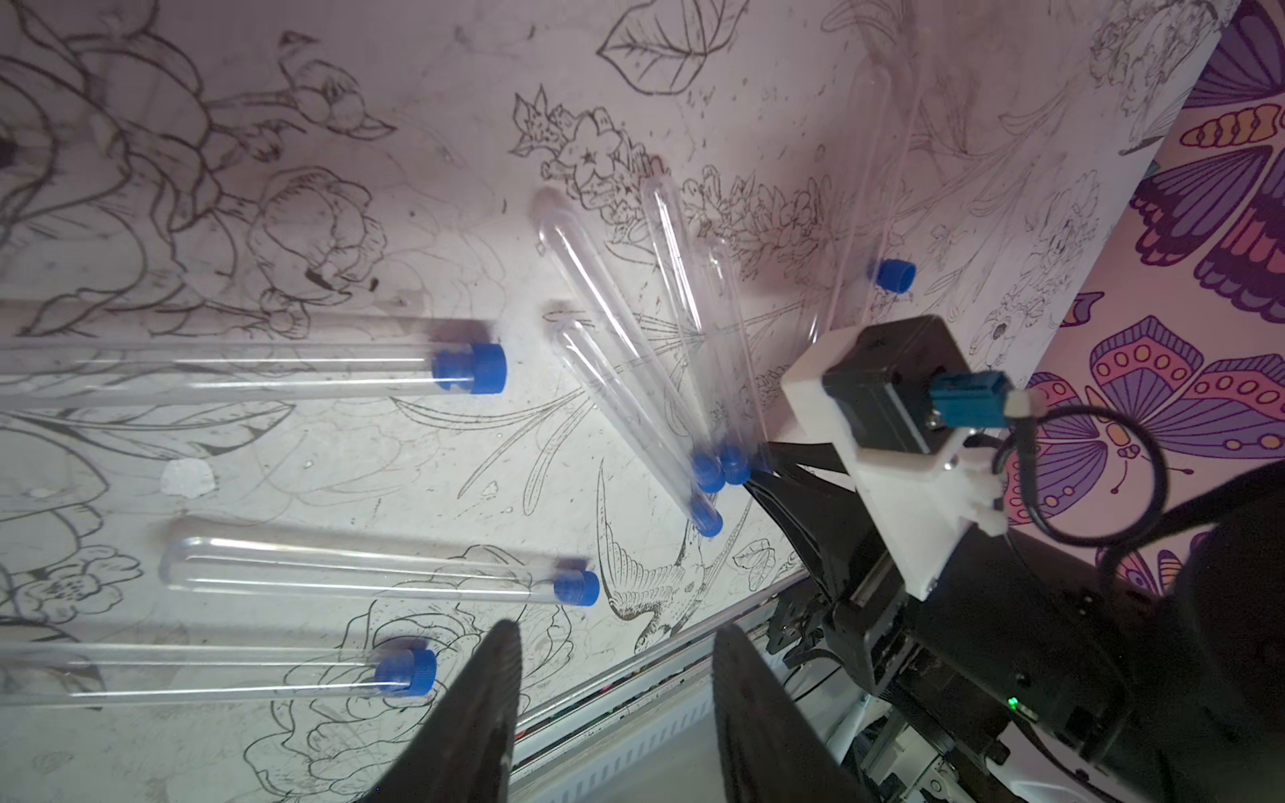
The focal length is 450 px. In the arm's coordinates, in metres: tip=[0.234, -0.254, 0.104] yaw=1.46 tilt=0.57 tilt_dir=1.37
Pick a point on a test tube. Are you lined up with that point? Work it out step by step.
Test tube: at (216, 372)
Where the gripper would land: (480, 428)
Offset right in the picture ≈ -0.063 m
Offset up in the picture ≈ 0.038 m
Picture right, in the arm's axes = (cos(yaw), sin(yaw)) = (cos(1.46), sin(1.46)) = (0.111, 0.994)
Picture up, in the arm's axes = (-sin(yaw), cos(yaw)) = (-0.994, 0.111)
Move = offset right × picture right + offset up × picture up = -0.063 × (0.111, 0.994) + 0.038 × (-0.994, 0.111) = (-0.045, -0.058) m
Goal = tip + move = (0.234, -0.254) + (-0.045, -0.058) = (0.189, -0.312) m
Length of the move = √((-0.045)² + (-0.058)²) = 0.073 m
Lined up (within 0.02 m)? 0.073 ≥ 0.02, so no
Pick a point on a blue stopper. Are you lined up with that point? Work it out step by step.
Blue stopper: at (894, 277)
Where the gripper would land: (480, 428)
Offset right in the picture ≈ 0.221 m
Offset up in the picture ≈ 0.023 m
Picture right, in the arm's axes = (cos(yaw), sin(yaw)) = (cos(1.46), sin(1.46)) = (0.111, 0.994)
Picture up, in the arm's axes = (-sin(yaw), cos(yaw)) = (-0.994, 0.111)
Move = offset right × picture right + offset up × picture up = 0.221 × (0.111, 0.994) + 0.023 × (-0.994, 0.111) = (0.002, 0.222) m
Goal = tip + move = (0.234, -0.254) + (0.002, 0.222) = (0.236, -0.032) m
Length of the move = √(0.002² + 0.222²) = 0.222 m
Lined up (within 0.02 m)? 0.222 ≥ 0.02, so no
